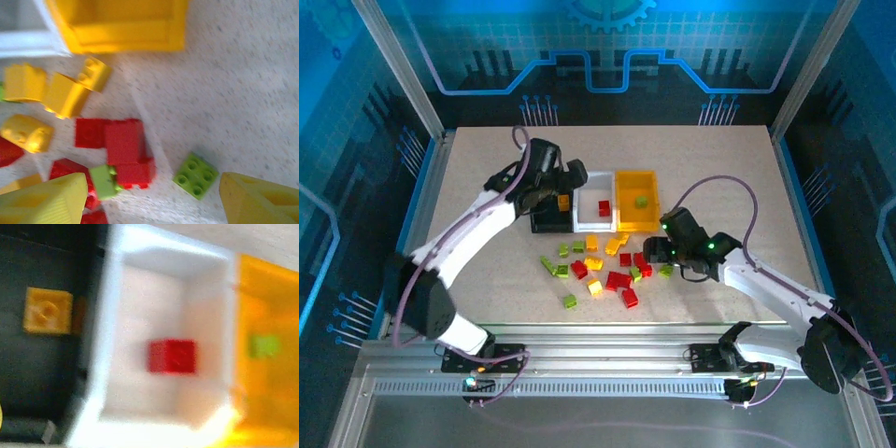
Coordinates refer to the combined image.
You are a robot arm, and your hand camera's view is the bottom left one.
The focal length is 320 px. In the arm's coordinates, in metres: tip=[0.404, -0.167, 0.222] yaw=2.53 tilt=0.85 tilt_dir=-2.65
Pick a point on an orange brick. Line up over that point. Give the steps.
Orange brick: at (48, 310)
Spot straight below the gripper: (49, 384)
Gap right in the image ≈ -0.012 m
Gap up in the image ≈ 0.057 m
Image right, in the arm's axes = (cos(yaw), sin(yaw)) = (cos(2.53), sin(2.53)) = (-0.819, 0.574)
Image up, in the arm's axes = (-sin(yaw), cos(yaw)) = (-0.574, -0.819)
Move = gap right × image right + gap up × image up = -0.012 × (-0.819, 0.574) + 0.057 × (-0.574, -0.819) = (-0.023, -0.054) m
New position = tip + move = (0.404, -0.167) + (-0.023, -0.054) = (0.381, -0.221) m
Length of the move = √((-0.023)² + (-0.054)²) = 0.059 m
Lined up already (within 0.02 m)? 0.059 ≥ 0.02, so no
